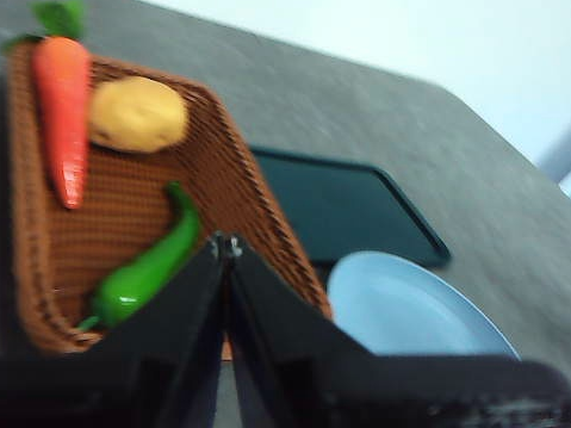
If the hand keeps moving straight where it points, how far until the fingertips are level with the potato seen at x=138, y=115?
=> Around 30.3 centimetres
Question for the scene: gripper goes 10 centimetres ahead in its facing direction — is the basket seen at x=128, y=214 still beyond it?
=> Yes
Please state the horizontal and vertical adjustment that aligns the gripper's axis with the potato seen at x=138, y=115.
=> 7.1 centimetres to the left and 6.0 centimetres down
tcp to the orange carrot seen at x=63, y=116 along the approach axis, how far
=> Around 26.8 centimetres
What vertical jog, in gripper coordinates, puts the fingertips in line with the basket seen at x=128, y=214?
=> 12.5 centimetres down
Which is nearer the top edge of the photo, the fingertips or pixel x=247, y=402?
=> The fingertips
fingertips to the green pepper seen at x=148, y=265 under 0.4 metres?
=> Yes
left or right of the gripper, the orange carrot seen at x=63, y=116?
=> Left
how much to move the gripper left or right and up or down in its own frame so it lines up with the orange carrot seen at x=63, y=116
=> 12.0 centimetres to the left and 5.1 centimetres down
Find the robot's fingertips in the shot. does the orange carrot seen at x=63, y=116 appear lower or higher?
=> Higher
